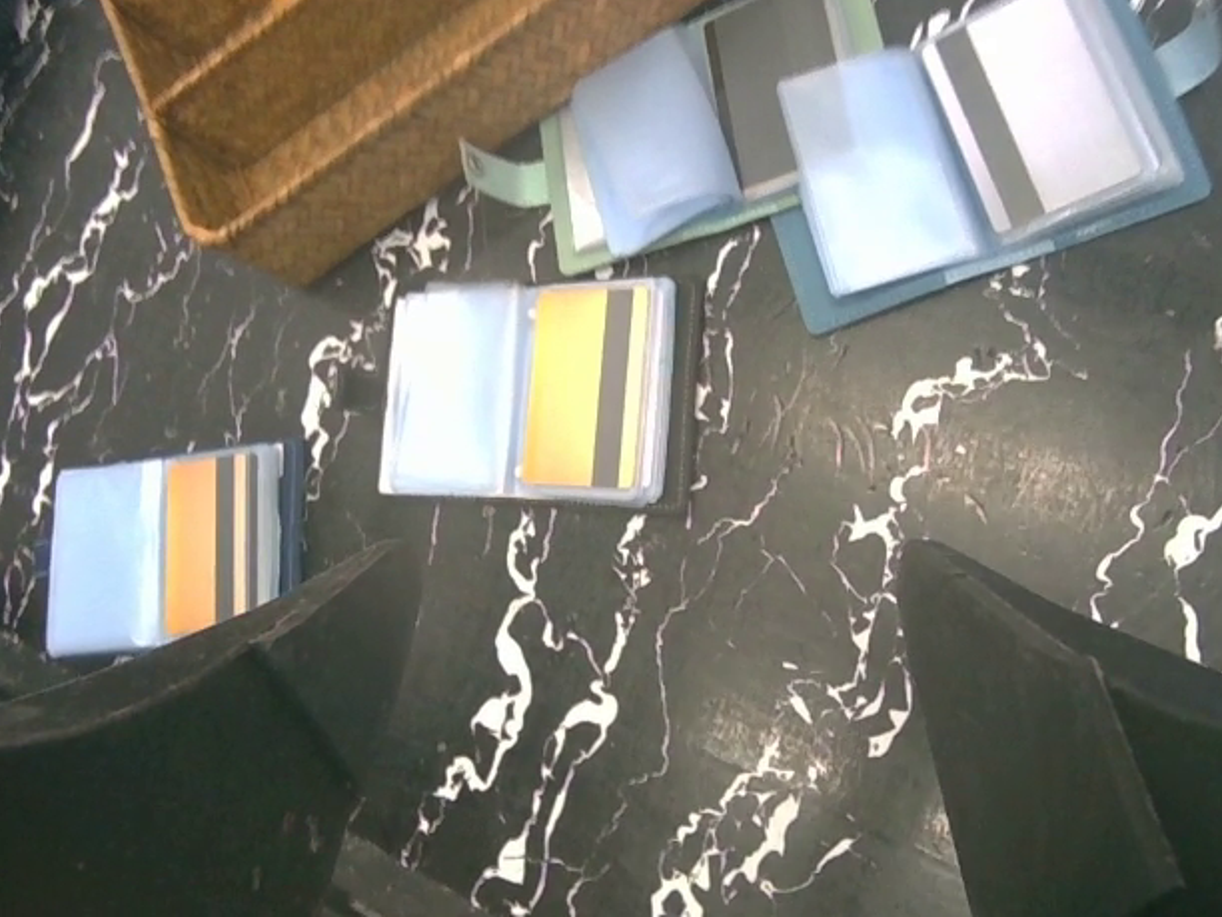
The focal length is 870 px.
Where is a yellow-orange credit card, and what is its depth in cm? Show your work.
Pixel: (594, 318)
Edge pixels: (578, 486), (594, 287)
Apparent size = √((594 - 578)² + (486 - 287)²) = 200 px
Real size ≈ 8.7 cm
Depth = focal length × real size / apparent size = 870 × 8.7 / 200 = 37.8 cm
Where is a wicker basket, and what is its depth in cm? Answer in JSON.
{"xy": [322, 66], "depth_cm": 42.8}
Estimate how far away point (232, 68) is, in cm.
40.6
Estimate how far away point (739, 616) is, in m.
0.356
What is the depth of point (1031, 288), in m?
0.338
